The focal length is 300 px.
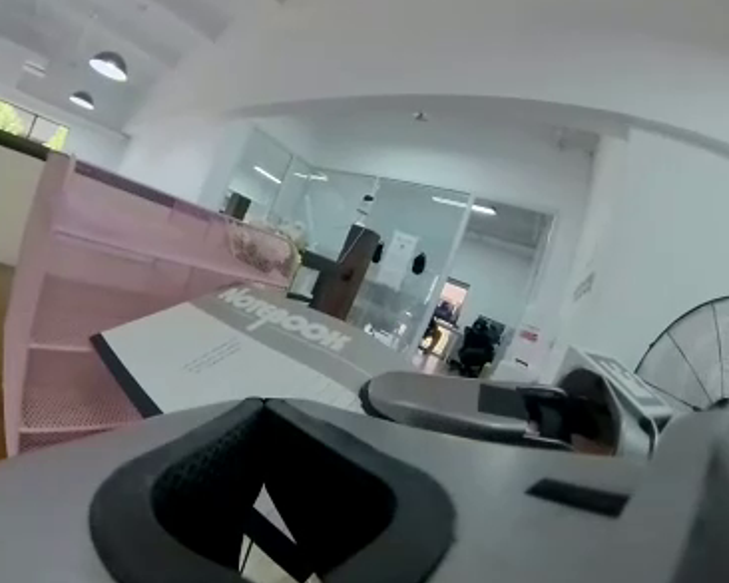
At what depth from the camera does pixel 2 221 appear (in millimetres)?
328

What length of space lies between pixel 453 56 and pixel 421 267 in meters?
2.350

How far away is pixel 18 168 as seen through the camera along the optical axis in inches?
12.65

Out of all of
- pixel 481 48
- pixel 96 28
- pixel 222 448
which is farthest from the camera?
pixel 96 28

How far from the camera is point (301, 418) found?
9.0 centimetres

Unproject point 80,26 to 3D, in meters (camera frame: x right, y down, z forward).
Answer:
(-3.627, -3.737, 1.916)

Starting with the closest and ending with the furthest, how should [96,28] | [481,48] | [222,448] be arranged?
[222,448], [481,48], [96,28]

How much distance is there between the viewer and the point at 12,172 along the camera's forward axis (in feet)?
1.027

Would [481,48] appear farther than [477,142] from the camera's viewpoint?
No

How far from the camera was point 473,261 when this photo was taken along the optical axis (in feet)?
15.051

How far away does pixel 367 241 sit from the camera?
6.105 feet

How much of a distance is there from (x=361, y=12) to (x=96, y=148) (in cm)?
503.4

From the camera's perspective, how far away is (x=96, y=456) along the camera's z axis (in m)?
0.050

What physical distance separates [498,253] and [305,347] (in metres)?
4.746

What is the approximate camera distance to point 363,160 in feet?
12.641

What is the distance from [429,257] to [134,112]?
17.330 ft

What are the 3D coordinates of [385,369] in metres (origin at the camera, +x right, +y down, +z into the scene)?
(0.013, 0.044, 0.175)

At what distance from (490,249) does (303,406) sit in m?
4.815

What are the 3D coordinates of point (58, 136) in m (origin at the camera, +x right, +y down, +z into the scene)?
(-5.062, -2.655, 2.923)

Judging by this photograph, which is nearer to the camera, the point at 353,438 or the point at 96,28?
the point at 353,438

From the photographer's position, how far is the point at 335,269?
70.05 inches

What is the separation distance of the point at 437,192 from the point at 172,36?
418.5cm
